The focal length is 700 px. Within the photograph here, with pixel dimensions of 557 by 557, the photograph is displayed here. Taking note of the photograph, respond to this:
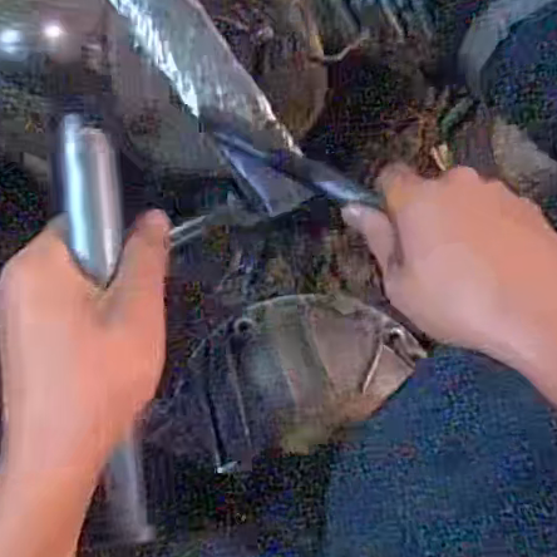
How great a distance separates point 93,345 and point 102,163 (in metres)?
0.082

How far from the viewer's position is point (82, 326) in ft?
1.015

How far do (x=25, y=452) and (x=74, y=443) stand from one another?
0.020 m

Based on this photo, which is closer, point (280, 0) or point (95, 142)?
point (95, 142)

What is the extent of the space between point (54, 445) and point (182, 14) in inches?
10.72

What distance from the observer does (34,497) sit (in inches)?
11.66

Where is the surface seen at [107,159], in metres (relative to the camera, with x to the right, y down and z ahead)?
(-0.079, -0.055, 0.321)

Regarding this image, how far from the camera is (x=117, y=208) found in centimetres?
32.8

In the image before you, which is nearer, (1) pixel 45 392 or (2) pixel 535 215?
(1) pixel 45 392

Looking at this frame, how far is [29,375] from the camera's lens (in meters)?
0.302

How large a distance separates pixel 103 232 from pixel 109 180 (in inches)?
0.97

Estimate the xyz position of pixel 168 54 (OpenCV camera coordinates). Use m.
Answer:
(-0.069, -0.141, 0.434)

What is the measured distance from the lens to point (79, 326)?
1.013 ft

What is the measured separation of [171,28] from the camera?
43.3 cm

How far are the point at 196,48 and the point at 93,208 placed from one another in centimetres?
16.2

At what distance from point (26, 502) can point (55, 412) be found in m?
0.037

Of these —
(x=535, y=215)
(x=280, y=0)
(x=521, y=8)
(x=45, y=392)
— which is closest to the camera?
(x=45, y=392)

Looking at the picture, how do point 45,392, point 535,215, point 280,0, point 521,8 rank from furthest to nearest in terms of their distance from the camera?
point 280,0 → point 521,8 → point 535,215 → point 45,392

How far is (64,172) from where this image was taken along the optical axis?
0.315 m

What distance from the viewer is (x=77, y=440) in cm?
30.5

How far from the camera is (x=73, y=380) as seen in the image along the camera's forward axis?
0.307m

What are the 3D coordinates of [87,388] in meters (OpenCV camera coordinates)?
(-0.083, 0.047, 0.309)
